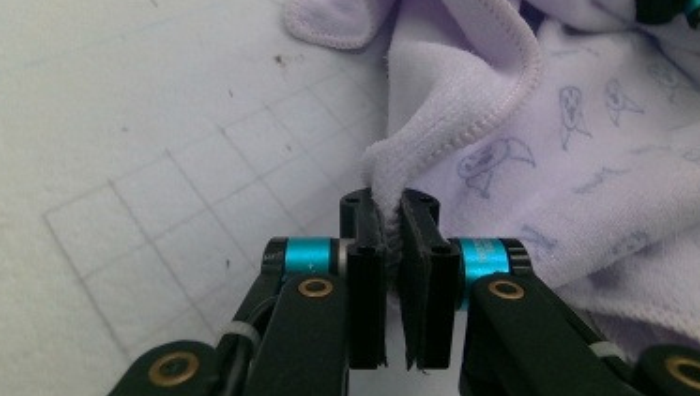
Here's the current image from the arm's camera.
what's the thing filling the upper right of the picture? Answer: It's a pale lavender cloth with small blue drawings on it.
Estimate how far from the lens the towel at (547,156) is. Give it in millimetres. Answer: Estimated at 163mm.
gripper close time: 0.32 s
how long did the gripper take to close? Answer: 0.32 s
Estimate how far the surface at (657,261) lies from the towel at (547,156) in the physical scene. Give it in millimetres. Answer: About 53mm, straight-line.
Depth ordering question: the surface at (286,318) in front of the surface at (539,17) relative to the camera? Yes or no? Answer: yes
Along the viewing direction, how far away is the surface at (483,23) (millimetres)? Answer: The depth is 132mm.
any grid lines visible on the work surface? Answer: Yes, on the left.
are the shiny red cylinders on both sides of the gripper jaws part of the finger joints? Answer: The shiny cylinders by the jaws are teal-blue, not red.
